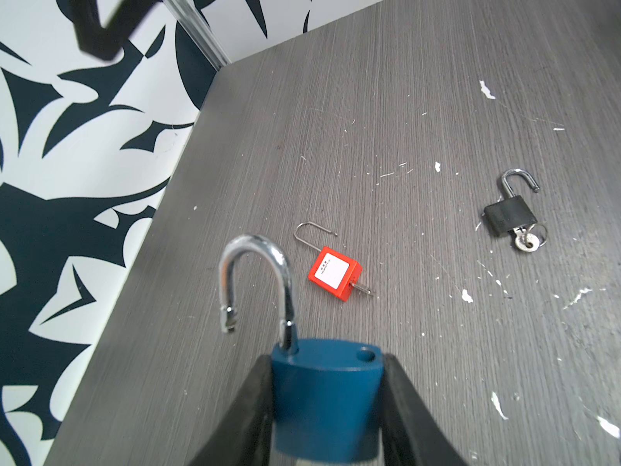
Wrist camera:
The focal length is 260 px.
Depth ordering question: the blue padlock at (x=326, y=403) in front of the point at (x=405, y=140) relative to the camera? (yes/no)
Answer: Yes
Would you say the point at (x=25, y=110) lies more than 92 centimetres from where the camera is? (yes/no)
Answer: No
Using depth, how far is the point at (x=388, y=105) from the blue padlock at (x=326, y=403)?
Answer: Around 36.7 centimetres
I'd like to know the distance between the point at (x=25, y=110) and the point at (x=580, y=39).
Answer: Around 74.3 centimetres
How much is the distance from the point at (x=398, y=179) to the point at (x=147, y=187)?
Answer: Around 50.4 centimetres
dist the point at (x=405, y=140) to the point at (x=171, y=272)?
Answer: Around 39.2 centimetres
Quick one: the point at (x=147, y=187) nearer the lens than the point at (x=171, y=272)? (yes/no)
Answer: No
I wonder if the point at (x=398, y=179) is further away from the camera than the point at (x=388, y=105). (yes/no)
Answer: No
